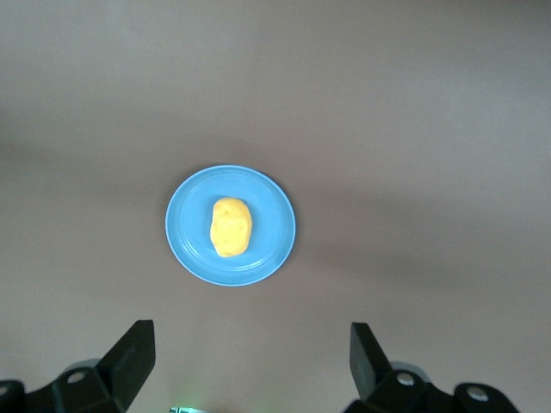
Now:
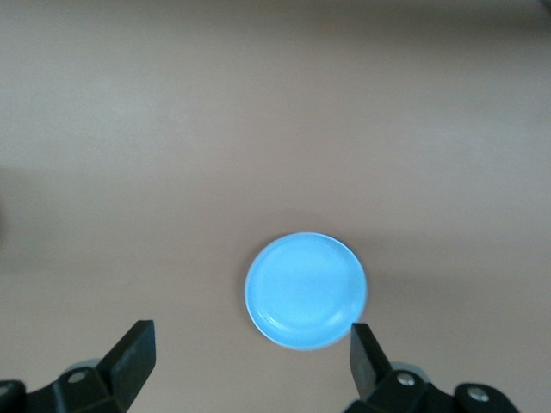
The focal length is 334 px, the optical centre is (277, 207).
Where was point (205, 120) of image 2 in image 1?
[143, 12]
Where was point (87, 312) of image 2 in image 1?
[0, 209]
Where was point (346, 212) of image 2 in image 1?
[290, 153]
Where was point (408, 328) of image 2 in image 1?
[334, 285]
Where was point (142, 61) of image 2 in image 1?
out of view
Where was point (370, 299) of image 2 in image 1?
[300, 249]
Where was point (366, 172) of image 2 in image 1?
[320, 111]
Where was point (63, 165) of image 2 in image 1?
out of view
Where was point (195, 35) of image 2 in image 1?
out of view
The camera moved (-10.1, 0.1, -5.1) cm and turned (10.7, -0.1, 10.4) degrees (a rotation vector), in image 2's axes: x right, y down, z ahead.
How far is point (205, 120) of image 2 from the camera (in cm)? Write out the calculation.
In image 1: (143, 12)
Lens distortion: small
Without the rotation = (143, 12) rotated by (-10.7, 0.1, -10.4) degrees = (129, 112)
Parallax in x = 129 - 205 = -76 px
Pixels from centre = 129 - 277 = -148 px
Depth = (focal length * move right - pixels from centre * move ahead) / parallax = (334 * (-10.1) - (-148) * (-5.1)) / (-76) = (-3373.4 - 754.8) / (-76) = -4128.2 / (-76) = 54.3 cm
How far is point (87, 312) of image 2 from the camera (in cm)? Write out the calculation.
In image 1: (0, 209)
Lens distortion: small
Without the rotation = (0, 209) rotated by (-10.7, 0.1, -10.4) degrees = (3, 324)
Parallax in x = 3 - 87 = -84 px
Pixels from centre = 3 - 277 = -274 px
Depth = (focal length * move right - pixels from centre * move ahead) / parallax = (334 * (-10.1) - (-274) * (-5.1)) / (-84) = (-3373.4 - 1397.4) / (-84) = -4770.8 / (-84) = 56.8 cm
